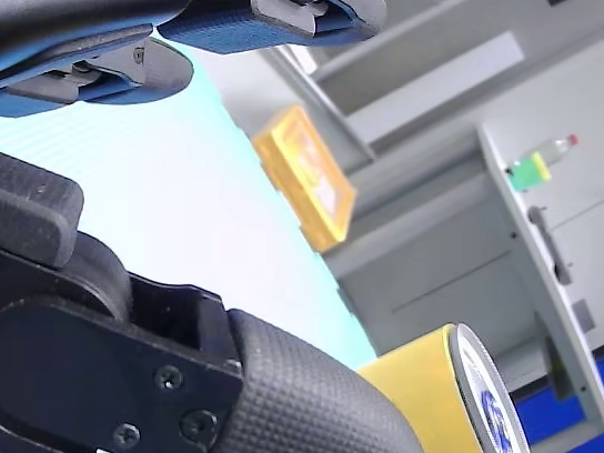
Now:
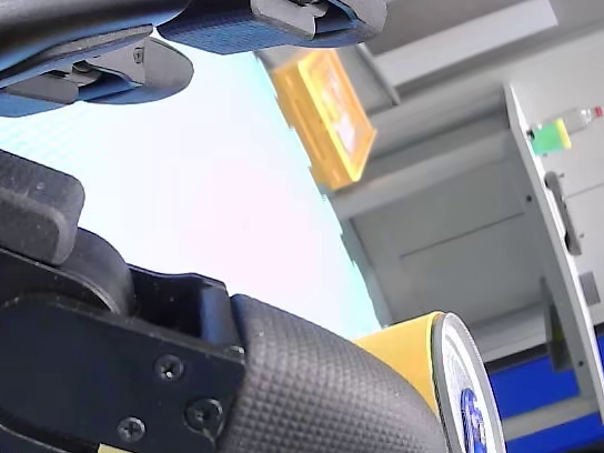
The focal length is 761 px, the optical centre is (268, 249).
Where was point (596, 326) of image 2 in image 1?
[594, 351]
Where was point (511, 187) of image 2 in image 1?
[495, 227]
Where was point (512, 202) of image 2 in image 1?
[498, 242]
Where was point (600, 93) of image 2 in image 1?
[572, 121]
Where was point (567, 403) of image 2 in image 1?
[574, 429]
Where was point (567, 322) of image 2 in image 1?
[566, 351]
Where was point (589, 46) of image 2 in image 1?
[556, 75]
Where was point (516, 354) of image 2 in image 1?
[519, 390]
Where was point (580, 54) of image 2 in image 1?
[548, 85]
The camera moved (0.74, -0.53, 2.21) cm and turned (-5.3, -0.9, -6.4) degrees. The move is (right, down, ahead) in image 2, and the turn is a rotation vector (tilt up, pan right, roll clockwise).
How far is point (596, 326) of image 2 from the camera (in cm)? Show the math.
Same point in image 1: (594, 351)
Lens distortion: too large to triangulate
Depth ≈ 255.8 cm
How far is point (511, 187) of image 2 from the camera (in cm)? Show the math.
Same point in image 1: (495, 227)
Lens distortion: too large to triangulate
Depth ≈ 244.5 cm
